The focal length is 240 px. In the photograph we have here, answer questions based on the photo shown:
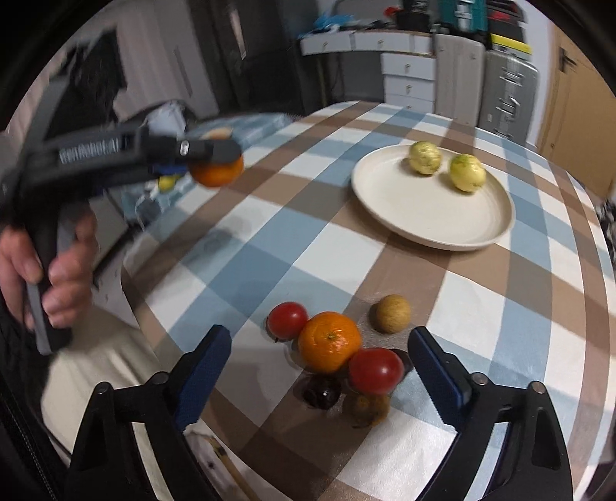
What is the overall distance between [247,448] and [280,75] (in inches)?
102.33

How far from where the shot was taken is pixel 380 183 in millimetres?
279

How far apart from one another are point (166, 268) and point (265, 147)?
30.1 cm

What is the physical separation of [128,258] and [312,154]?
352 millimetres

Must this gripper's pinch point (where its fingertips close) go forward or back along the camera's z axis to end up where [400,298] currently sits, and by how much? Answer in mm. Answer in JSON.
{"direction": "forward", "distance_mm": 37}

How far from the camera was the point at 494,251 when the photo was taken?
0.675ft

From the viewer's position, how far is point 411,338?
0.346ft

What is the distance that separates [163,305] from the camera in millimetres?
222

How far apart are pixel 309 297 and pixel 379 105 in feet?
1.980

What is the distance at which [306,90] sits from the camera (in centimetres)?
184.7

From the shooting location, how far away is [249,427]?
5.62 inches

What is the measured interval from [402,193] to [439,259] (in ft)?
0.340

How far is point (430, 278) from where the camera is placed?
20.0cm

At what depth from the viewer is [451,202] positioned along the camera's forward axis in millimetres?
254

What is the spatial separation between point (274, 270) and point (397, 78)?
1.812 meters

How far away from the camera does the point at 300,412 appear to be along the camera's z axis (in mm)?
148

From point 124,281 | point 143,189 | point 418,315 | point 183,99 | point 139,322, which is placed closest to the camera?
point 418,315

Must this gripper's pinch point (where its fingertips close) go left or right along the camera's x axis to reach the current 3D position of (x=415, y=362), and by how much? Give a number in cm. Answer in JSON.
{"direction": "right", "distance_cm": 4.5}

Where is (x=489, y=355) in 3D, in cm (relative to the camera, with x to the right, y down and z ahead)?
(14.2, 7.4, 14.8)

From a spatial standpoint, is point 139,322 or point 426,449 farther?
point 139,322

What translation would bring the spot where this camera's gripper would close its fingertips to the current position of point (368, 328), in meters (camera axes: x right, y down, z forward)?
(0.039, 0.014, 0.053)

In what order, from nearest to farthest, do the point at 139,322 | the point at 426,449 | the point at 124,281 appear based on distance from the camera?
the point at 426,449
the point at 139,322
the point at 124,281

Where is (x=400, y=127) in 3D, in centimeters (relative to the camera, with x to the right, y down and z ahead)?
(17.1, -29.2, 41.4)

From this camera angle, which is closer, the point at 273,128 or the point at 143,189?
the point at 143,189

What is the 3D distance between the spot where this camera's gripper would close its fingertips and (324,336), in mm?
14

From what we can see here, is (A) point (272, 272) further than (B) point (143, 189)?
No

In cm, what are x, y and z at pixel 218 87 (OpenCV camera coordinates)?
(-138.3, -245.8, 232.9)
